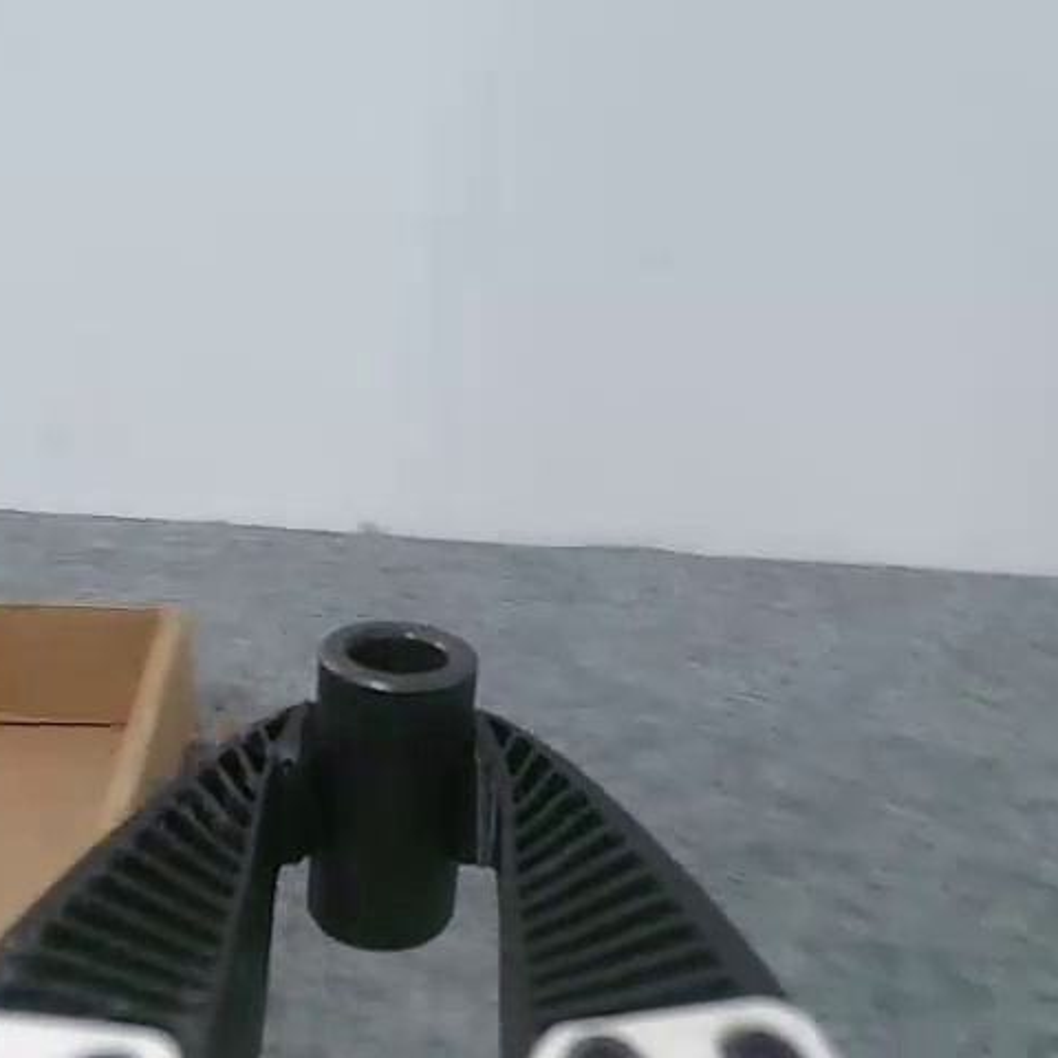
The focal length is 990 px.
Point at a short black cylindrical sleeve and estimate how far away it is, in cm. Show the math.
Location: (391, 849)
Opposite edges: (389, 622), (389, 951)
Apparent size = 951 - 622 = 329 px
True size ≈ 3.8 cm
Depth = focal length · true size / apparent size = 990 · 3.8 / 329 = 11.4 cm
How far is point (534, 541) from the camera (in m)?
0.452
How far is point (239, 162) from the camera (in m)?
0.393
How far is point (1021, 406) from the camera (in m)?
0.427
